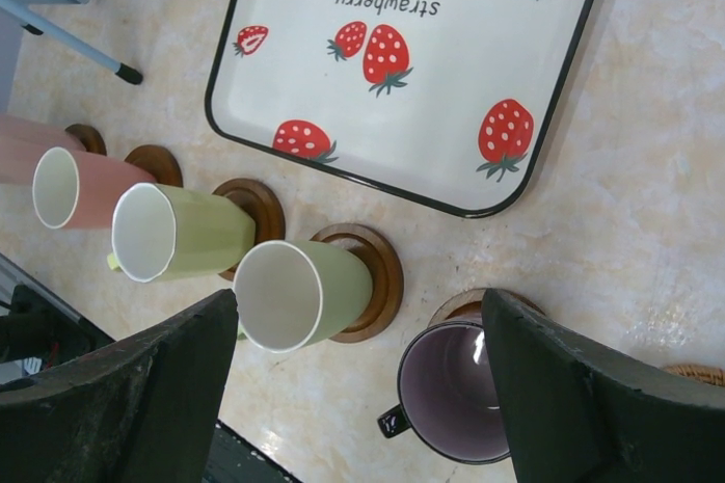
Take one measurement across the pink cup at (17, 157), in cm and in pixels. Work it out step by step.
Physical size ≈ 7.7 cm
Endpoints: (12, 183), (25, 119)
Size in the image = √((25 − 12)² + (183 − 119)²) = 65 px
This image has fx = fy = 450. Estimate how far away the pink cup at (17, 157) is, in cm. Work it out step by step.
Distance from the camera = focal length × physical size / size in the image = 450 × 7.7 / 65 = 53.3 cm
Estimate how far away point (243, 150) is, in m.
0.486
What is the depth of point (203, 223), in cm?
38.7
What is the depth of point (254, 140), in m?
0.474
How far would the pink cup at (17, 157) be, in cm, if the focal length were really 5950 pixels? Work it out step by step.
Distance from the camera = focal length × physical size / size in the image = 5950 × 7.7 / 65 = 704.8 cm
